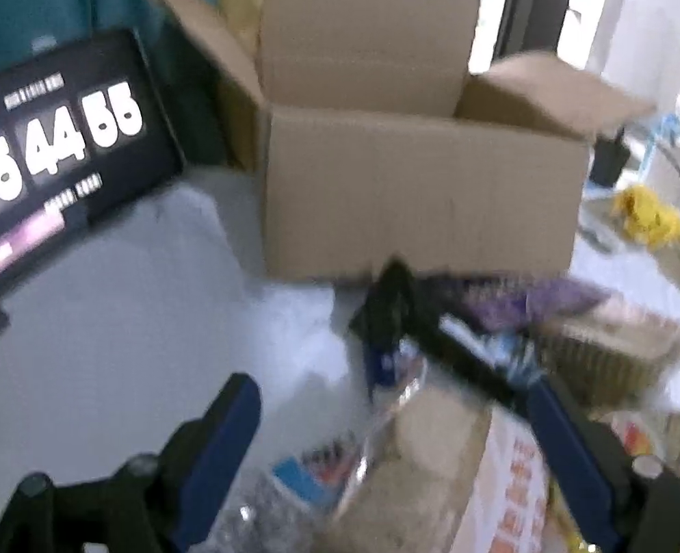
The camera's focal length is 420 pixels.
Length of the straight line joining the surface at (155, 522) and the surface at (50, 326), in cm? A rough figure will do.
25 cm

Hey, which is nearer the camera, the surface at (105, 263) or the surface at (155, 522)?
the surface at (155, 522)

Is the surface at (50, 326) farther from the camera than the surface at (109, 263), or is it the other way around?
the surface at (109, 263)

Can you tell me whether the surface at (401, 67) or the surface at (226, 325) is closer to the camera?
the surface at (226, 325)

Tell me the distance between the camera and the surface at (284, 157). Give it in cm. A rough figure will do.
24 cm

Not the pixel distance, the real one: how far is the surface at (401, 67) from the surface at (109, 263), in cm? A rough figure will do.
38 cm

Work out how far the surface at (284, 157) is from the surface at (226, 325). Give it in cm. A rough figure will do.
12 cm

